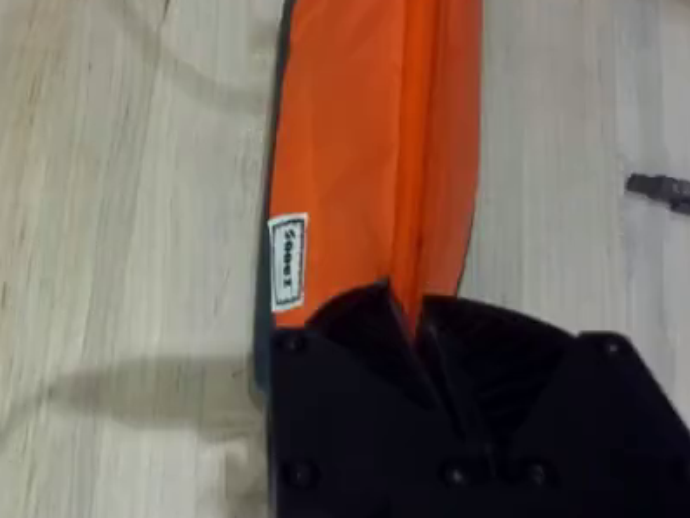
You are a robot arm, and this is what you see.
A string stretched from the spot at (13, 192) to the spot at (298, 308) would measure 17 cm.
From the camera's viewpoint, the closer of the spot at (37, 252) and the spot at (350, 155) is the spot at (350, 155).
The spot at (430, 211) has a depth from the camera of 21 cm.
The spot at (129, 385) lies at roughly 27 cm from the camera.
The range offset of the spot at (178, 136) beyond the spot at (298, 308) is 8 cm.
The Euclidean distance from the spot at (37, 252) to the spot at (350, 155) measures 16 cm.
